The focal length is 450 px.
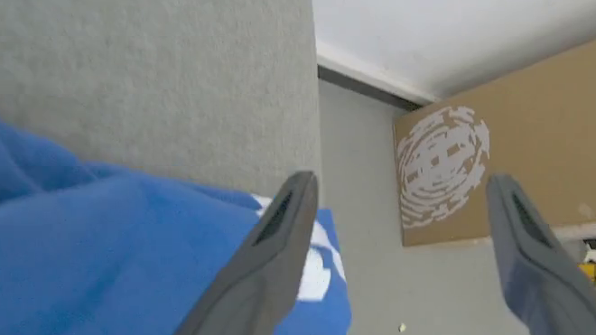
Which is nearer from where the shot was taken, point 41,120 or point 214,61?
point 41,120

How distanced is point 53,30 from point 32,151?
5.3cm

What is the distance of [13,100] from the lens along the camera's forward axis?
17.1cm

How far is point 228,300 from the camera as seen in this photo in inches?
3.03

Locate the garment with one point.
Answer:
(5, 274)

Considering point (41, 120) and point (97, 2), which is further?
point (97, 2)

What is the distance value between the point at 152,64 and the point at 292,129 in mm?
72

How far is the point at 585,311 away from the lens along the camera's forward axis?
6.4 cm

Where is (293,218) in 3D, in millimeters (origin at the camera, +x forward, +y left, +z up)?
(95, 1, -11)

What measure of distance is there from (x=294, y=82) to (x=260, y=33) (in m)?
0.03

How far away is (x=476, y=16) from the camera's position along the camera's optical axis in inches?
19.58

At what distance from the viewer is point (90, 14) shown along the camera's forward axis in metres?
0.20

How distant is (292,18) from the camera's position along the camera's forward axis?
269mm

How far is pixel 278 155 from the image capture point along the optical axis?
0.23 m

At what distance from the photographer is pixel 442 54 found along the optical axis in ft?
1.87

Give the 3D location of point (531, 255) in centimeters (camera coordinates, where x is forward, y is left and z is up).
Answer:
(7.5, -4.3, -1.6)

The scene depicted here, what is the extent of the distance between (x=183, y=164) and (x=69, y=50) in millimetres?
58
